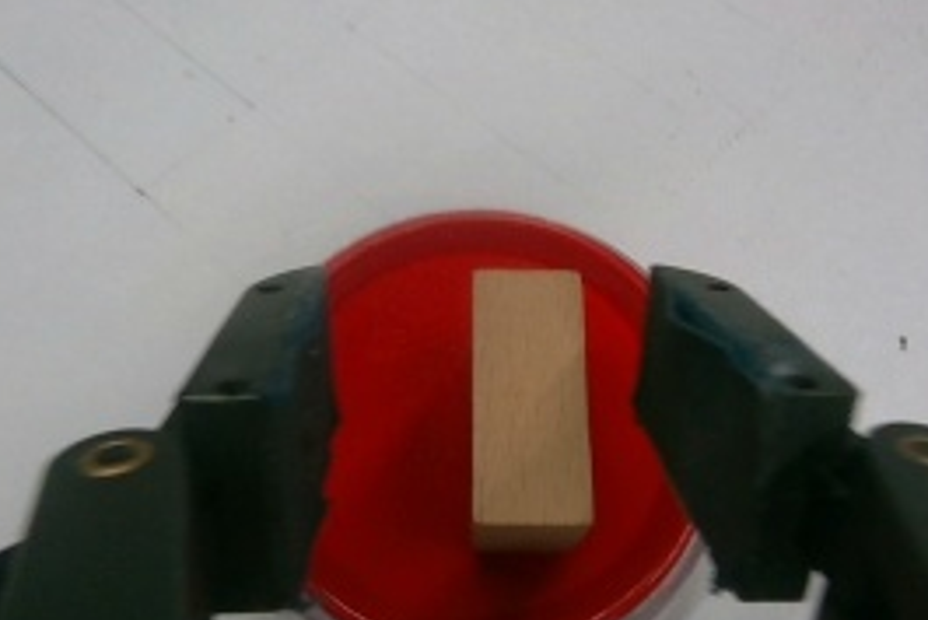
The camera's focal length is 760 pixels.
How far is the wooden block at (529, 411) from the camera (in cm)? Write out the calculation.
Physical size ~ 1.4 cm
Edges: (474, 411), (586, 411)
Apparent size = 586 - 474 = 112 px
Depth = focal length * physical size / apparent size = 760 * 1.4 / 112 = 9.5 cm
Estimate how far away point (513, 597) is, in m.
0.113
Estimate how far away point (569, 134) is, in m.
0.160
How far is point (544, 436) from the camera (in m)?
0.097
